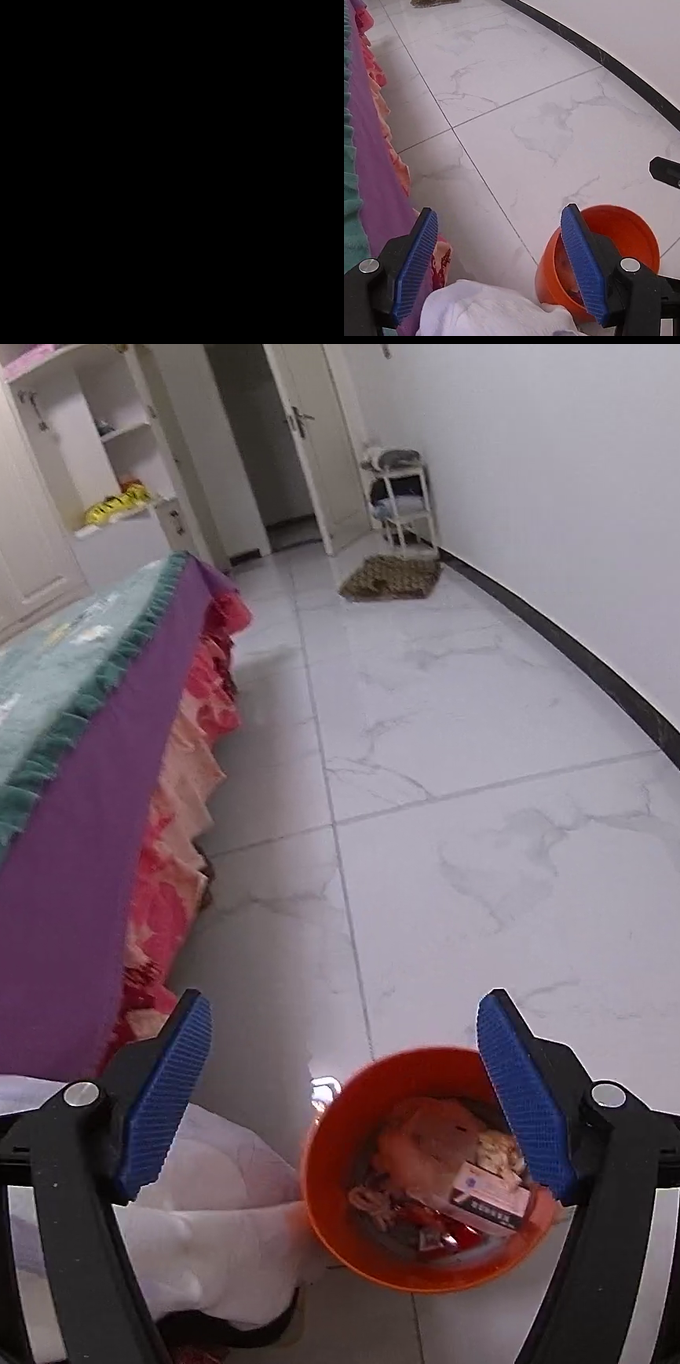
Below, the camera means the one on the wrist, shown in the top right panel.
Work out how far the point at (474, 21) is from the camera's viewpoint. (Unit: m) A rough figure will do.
About 1.51 metres.
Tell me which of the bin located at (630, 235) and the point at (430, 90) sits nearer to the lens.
The bin located at (630, 235) is the nearer one.
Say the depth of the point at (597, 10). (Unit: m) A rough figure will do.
The point at (597, 10) sits about 1.04 metres away.
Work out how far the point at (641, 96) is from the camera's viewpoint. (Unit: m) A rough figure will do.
It's about 1.08 metres away.
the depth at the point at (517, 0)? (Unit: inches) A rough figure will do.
That's 60 inches.
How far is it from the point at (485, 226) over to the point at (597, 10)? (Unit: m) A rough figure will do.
1.04 metres
